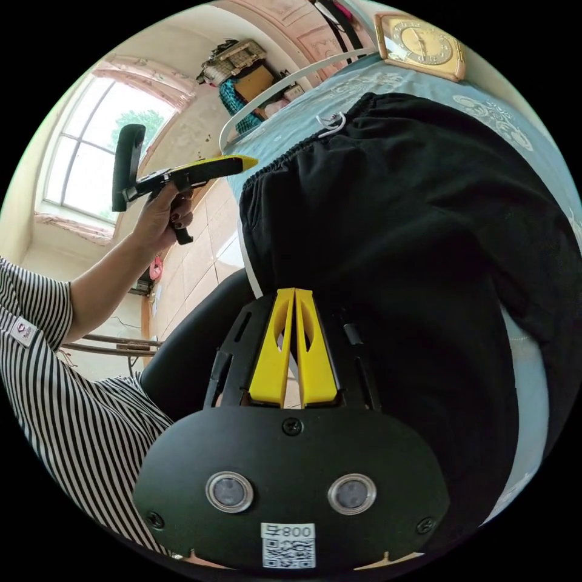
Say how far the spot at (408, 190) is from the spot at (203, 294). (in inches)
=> ~56.3 in
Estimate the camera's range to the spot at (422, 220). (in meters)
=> About 0.117 m.
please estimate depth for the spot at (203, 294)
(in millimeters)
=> 1275 mm, roughly.
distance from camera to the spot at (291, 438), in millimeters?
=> Approximately 41 mm.
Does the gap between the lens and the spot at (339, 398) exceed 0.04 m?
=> yes
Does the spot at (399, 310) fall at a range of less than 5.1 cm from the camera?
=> no
